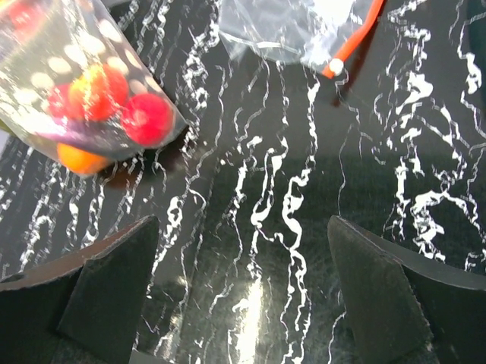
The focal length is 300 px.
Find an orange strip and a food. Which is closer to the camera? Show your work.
Orange strip: pixel (355, 39), depth ≈ 37.5 cm
Food: pixel (147, 117), depth ≈ 42.5 cm
Comparison: 37.5 < 42.5
Closer to the camera: orange strip
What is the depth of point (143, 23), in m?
0.641
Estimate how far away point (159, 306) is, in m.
0.376
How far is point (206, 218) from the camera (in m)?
0.396
